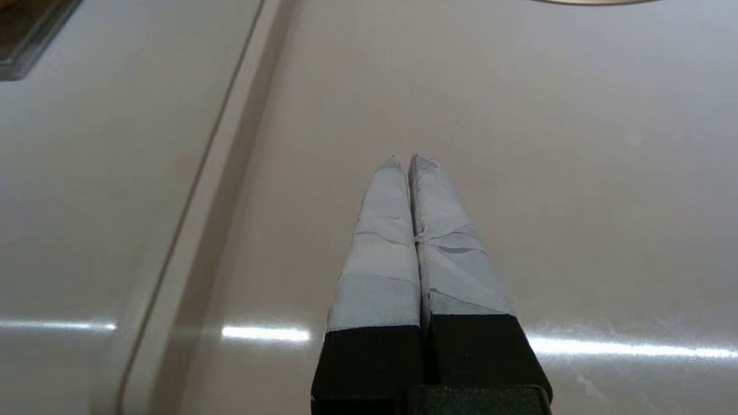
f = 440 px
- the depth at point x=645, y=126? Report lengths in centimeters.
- 29.5 cm
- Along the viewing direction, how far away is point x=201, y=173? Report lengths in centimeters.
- 29.0 cm
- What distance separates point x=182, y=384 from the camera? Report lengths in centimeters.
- 23.6 cm
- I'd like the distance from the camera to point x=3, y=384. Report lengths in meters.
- 0.243 m
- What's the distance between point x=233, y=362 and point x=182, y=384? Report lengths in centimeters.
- 2.9 cm
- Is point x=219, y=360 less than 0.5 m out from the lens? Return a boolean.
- true
